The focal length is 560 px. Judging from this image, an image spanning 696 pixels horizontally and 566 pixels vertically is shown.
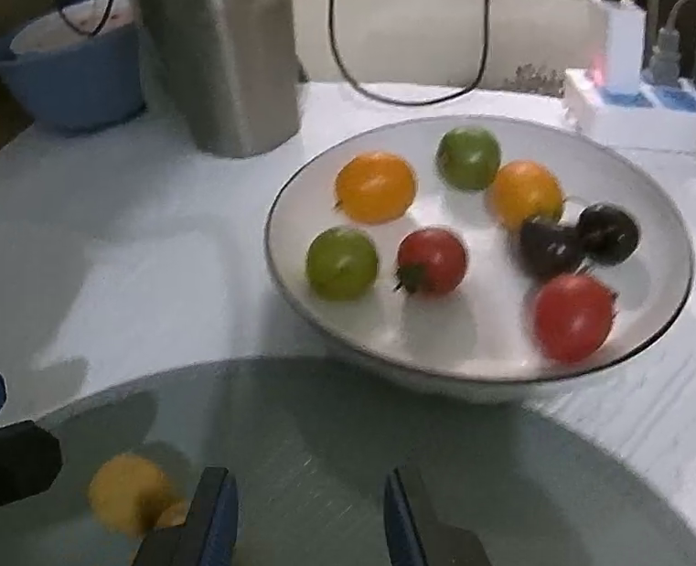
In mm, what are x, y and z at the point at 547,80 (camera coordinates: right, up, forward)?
(631, 646, 1621)

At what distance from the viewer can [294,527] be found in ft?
0.518

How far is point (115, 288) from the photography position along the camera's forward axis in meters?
0.252

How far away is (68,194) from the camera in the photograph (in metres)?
0.325

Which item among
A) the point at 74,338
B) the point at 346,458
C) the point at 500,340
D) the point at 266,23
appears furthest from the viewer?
the point at 266,23

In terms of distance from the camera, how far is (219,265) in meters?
0.258

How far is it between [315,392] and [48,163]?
0.967 ft

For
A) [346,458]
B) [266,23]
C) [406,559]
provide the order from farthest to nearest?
1. [266,23]
2. [346,458]
3. [406,559]

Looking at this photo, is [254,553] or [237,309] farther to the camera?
[237,309]

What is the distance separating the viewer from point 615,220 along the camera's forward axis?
8.42 inches

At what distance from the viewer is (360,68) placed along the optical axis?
1.853m

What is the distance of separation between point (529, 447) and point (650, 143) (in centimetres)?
23.5

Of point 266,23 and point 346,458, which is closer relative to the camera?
point 346,458

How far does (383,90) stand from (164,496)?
0.329 m

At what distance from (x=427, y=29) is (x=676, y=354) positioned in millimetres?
1740

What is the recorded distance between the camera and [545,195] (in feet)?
0.739

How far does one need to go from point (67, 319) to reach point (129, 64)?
0.674 ft

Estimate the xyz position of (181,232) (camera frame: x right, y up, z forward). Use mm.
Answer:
(-85, 27, 281)

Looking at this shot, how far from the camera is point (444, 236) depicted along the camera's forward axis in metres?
0.210

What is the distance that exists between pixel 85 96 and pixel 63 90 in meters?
0.017

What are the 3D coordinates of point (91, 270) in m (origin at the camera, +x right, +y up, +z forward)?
(-0.129, 0.008, 0.265)

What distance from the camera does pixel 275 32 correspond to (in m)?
0.296

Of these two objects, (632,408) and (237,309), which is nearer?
(632,408)
